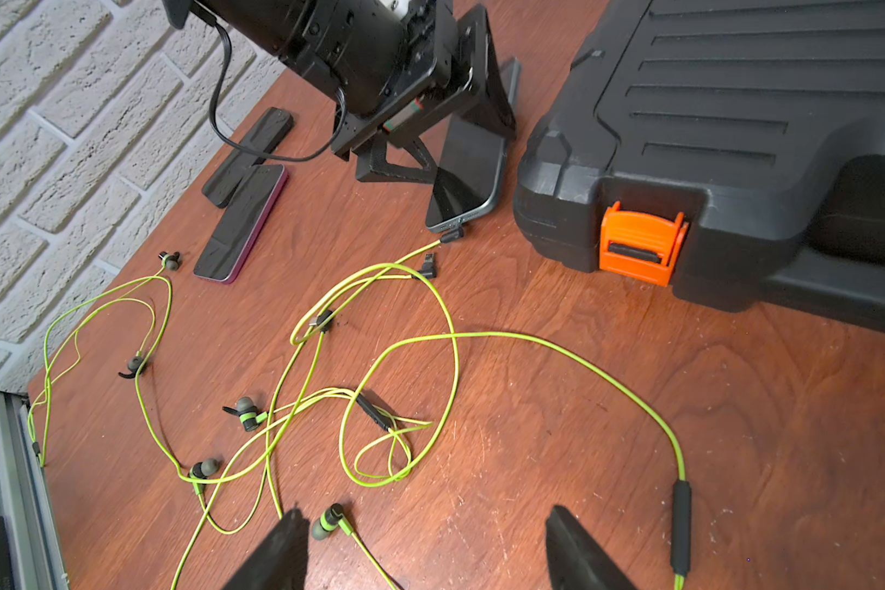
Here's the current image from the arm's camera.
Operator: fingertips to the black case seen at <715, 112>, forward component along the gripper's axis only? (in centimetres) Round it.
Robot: roughly 12 centimetres
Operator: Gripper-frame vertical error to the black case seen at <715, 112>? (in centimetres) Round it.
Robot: up 9 centimetres
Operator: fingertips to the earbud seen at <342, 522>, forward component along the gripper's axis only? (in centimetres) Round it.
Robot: roughly 9 centimetres
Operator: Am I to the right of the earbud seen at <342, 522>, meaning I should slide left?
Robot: yes
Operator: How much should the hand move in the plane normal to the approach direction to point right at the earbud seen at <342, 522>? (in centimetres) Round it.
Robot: left 5 centimetres; down 12 centimetres
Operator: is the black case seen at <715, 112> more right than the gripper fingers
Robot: yes
